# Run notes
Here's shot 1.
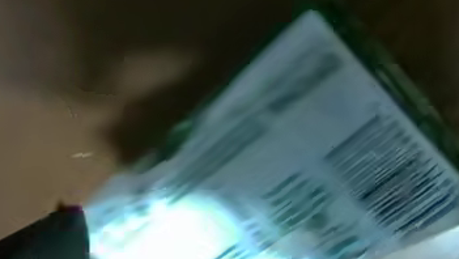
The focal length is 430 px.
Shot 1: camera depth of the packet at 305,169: 8.4 cm
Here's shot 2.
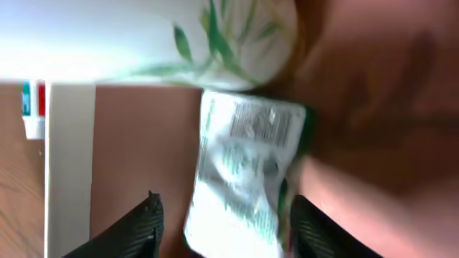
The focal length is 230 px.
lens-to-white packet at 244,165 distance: 11.1 cm
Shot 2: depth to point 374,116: 10.2 cm
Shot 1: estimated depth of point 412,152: 7.7 cm
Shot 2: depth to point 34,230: 29.4 cm
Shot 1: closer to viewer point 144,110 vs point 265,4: point 265,4
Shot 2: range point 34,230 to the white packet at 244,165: 33.3 cm
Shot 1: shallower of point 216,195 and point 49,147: point 216,195
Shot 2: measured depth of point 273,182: 10.8 cm
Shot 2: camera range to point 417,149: 9.5 cm
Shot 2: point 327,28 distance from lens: 10.8 cm
